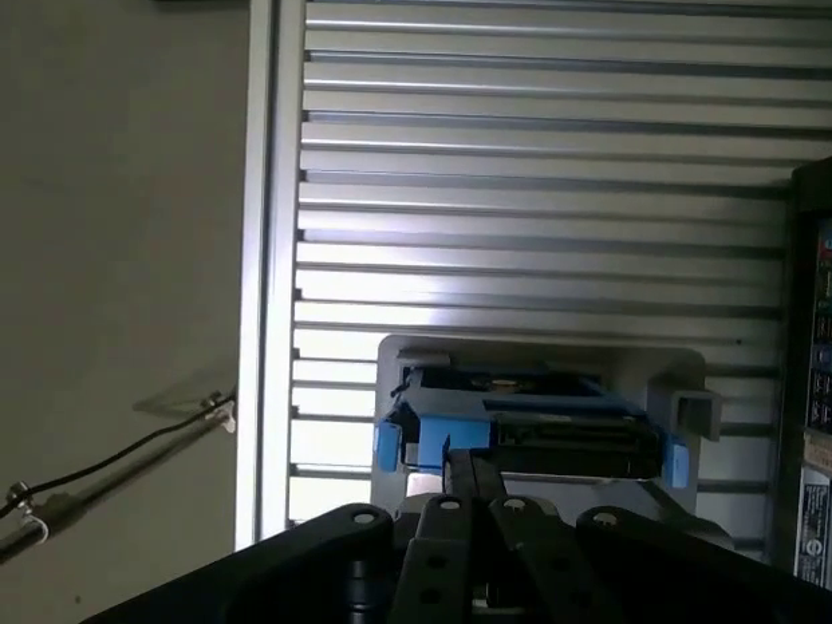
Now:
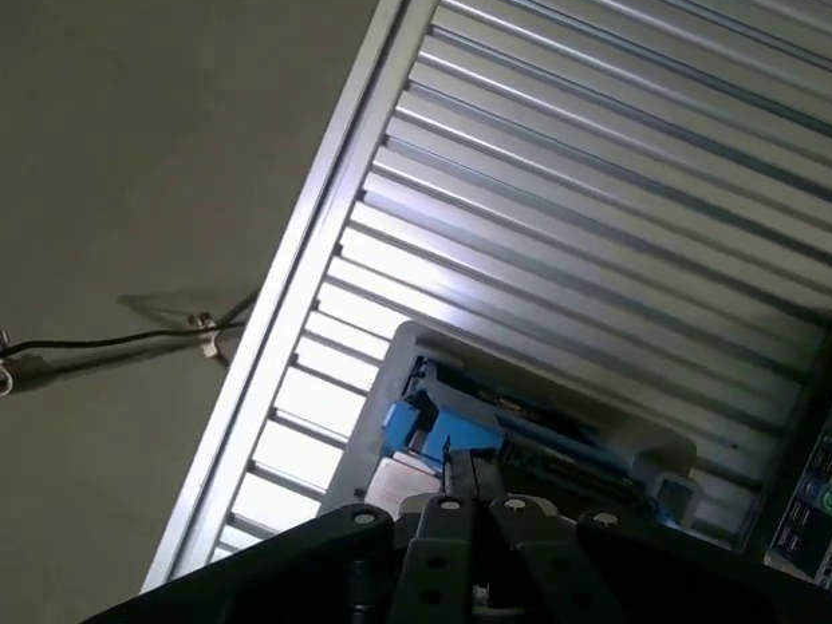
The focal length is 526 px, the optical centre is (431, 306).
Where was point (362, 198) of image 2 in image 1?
[302, 238]
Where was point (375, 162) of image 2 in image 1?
[302, 199]
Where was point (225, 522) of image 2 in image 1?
hidden
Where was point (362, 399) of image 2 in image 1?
[371, 426]
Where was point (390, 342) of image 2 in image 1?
[377, 362]
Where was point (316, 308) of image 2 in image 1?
[298, 356]
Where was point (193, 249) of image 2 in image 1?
[185, 336]
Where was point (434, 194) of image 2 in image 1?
[368, 209]
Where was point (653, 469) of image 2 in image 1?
[665, 392]
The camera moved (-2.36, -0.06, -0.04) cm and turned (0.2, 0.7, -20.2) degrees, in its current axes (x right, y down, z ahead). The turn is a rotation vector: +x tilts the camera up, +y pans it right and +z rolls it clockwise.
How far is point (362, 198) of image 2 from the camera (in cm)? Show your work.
In image 1: (302, 238)
Lens distortion: small
With the camera's turn undone = (302, 238) rotated by (-0.2, -0.7, 20.2) degrees = (327, 198)
Shift in x = 327 - 362 = -35 px
Pixels from centre = 327 - 431 = -104 px
Depth = (focal length × move right - pixels from centre × move ahead) / shift = (526 × (-2.36) - (-104) × (-0.04)) / (-35) = (-1241.36 - 4.16) / (-35) = -1245.52 / (-35) = 35.6 cm
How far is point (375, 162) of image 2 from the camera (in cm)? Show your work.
In image 1: (302, 199)
Lens distortion: small
With the camera's turn undone = (302, 199) rotated by (-0.2, -0.7, 20.2) degrees = (340, 161)
Shift in x = 340 - 375 = -35 px
Pixels from centre = 340 - 431 = -91 px
Depth = (focal length × move right - pixels from centre × move ahead) / shift = (526 × (-2.36) - (-91) × (-0.04)) / (-35) = (-1241.36 - 3.64) / (-35) = -1245 / (-35) = 35.6 cm
